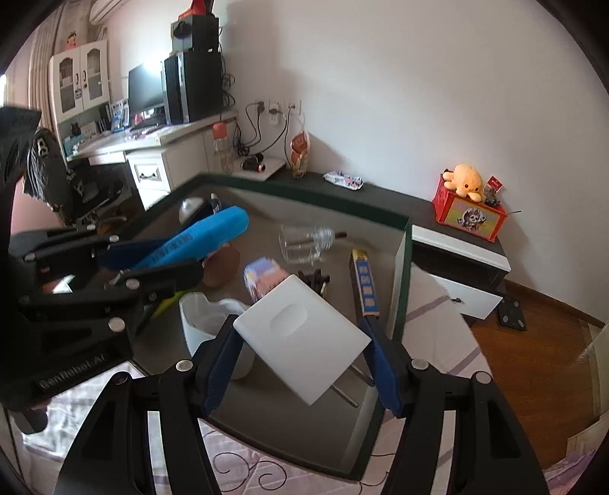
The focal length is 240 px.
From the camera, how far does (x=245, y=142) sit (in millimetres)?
1195

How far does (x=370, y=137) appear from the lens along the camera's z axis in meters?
0.993

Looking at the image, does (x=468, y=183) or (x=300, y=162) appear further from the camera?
(x=300, y=162)

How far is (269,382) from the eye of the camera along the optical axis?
5.84 inches

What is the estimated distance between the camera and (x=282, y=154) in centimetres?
119.0

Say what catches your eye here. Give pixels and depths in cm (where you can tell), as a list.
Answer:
- clear jar [304, 244]
- white cup [205, 324]: 12.3 cm
- white charger block [301, 339]: 9.1 cm
- striped bedspread [430, 316]: 19.6 cm
- pink pack [264, 278]: 16.2 cm
- highlighter [198, 240]: 12.9 cm

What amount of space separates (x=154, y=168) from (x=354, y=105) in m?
0.928

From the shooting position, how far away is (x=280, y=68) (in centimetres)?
89.9

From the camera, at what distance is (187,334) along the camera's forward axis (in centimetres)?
12.3

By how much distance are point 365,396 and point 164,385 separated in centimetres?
13.7

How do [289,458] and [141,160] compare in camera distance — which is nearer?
[289,458]

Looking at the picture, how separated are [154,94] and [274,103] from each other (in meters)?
0.777

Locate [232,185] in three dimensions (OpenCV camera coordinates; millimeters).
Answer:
(-93, -81, 288)

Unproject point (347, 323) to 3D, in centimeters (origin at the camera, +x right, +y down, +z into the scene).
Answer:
(1.8, 3.2, 9.5)

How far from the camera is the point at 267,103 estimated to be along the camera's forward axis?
1.035 meters

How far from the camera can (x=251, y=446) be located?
81 mm

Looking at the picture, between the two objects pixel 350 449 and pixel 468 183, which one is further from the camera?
pixel 468 183

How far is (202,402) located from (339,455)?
0.115m
